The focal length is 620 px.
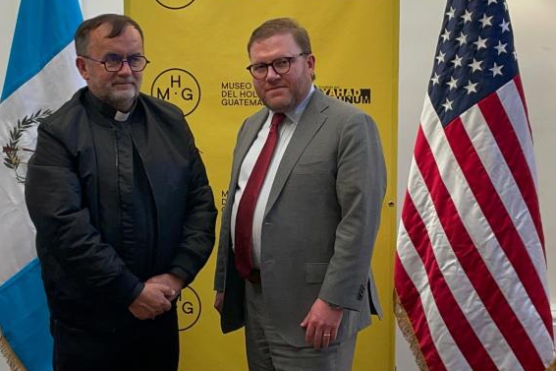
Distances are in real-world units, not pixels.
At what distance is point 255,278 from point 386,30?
55.2 inches

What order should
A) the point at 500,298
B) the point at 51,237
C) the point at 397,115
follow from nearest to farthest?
the point at 51,237
the point at 500,298
the point at 397,115

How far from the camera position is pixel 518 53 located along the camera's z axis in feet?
9.24

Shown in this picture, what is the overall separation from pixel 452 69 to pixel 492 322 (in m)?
0.95

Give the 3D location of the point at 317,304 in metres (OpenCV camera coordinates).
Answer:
(0.11, 0.33, 1.74)

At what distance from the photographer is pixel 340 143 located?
5.78 feet

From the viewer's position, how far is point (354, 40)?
2755mm

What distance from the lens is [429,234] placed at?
7.82 feet

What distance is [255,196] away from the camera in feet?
6.10

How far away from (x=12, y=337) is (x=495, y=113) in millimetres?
2058

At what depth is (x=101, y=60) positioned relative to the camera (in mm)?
1800

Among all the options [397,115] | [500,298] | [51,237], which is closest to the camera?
[51,237]

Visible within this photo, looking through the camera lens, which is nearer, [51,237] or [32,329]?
[51,237]

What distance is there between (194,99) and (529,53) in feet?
5.01

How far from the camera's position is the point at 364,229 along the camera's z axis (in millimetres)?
1718

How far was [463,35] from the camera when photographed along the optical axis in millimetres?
2352

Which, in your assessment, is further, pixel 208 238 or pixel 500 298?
pixel 500 298

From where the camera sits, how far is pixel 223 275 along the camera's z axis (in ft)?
6.61

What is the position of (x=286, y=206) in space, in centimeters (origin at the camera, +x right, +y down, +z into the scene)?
(2, 6, 179)

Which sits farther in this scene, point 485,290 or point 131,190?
point 485,290

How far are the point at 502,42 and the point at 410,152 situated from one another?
752mm

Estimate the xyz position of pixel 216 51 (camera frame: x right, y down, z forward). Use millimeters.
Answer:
(-277, -603, 2794)

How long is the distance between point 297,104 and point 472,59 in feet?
2.72
